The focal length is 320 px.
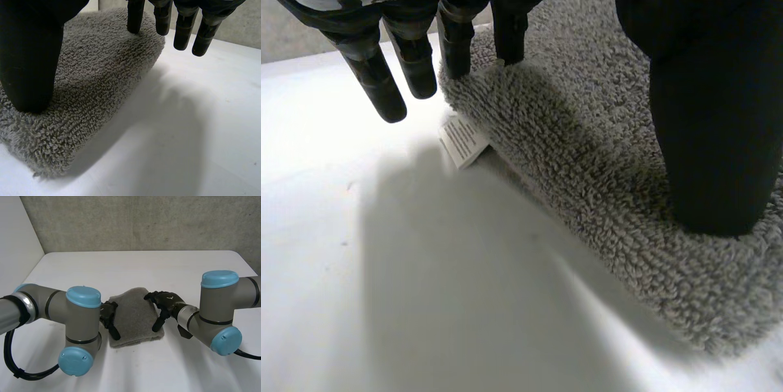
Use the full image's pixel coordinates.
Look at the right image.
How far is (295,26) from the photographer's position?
20.76 inches

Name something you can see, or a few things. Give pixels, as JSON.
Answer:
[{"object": "small white label", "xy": [462, 138]}]

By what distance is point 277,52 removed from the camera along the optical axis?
53.7cm
